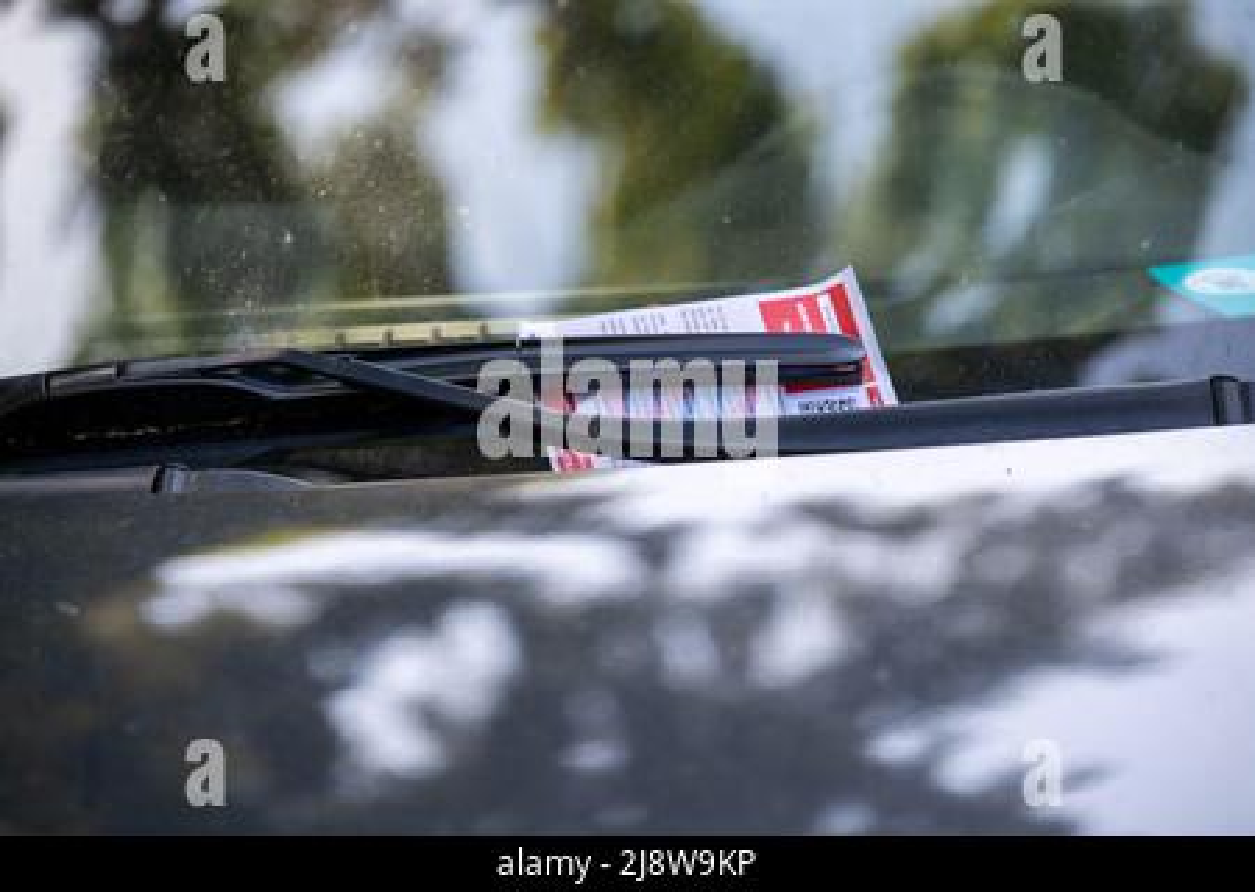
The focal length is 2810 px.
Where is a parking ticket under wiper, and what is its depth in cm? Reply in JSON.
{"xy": [746, 319], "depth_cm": 152.7}
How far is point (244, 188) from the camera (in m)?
1.581
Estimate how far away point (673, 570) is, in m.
1.268
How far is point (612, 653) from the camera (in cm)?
122.9
